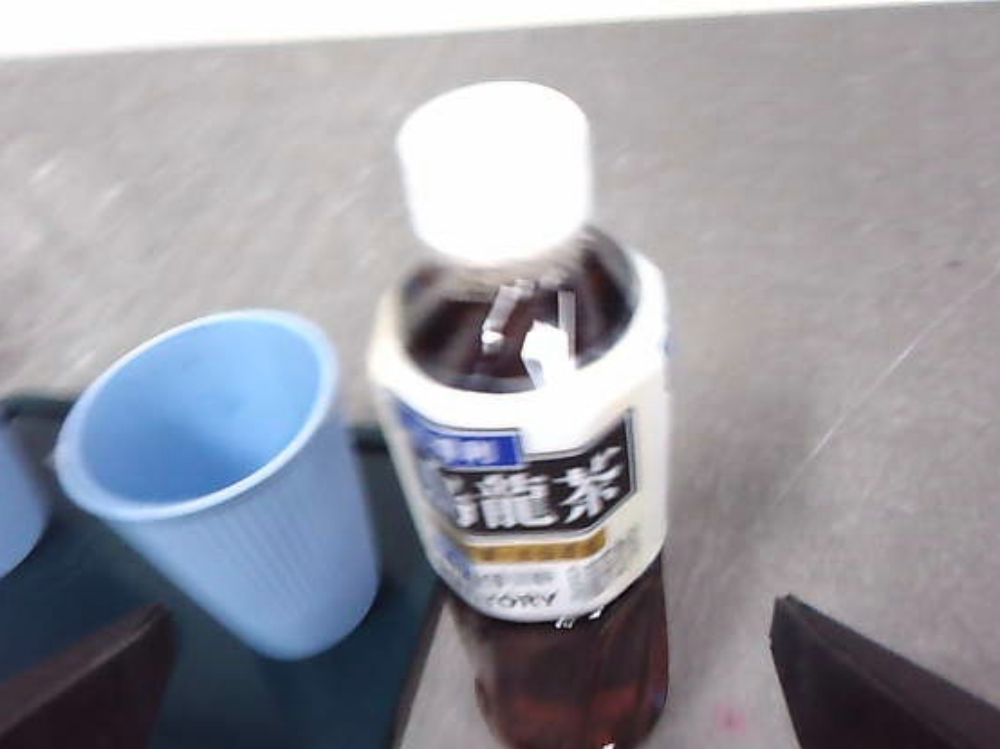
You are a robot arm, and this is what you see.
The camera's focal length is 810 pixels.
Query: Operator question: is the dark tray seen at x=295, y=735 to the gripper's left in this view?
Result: Yes.
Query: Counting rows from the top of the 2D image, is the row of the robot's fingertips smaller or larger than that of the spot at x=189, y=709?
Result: Smaller.
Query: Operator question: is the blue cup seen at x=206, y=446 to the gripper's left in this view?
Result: Yes.
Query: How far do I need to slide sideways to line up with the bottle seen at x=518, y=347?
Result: Right by 0.8 cm.
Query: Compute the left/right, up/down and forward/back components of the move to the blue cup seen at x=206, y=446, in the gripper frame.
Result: Left by 9.6 cm, down by 4.0 cm, forward by 16.8 cm.
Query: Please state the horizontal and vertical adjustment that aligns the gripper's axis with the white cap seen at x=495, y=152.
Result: Right by 0.3 cm, up by 6.6 cm.
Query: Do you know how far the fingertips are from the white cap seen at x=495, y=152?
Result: About 7.9 cm.
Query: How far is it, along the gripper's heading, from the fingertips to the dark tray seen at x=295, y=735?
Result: About 11.7 cm.
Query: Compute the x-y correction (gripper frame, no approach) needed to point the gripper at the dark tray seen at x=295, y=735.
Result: Left by 6.0 cm, down by 12.5 cm.
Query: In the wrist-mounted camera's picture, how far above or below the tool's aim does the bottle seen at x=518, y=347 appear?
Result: Up by 3.2 cm.
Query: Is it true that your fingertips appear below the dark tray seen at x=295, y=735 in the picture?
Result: No.
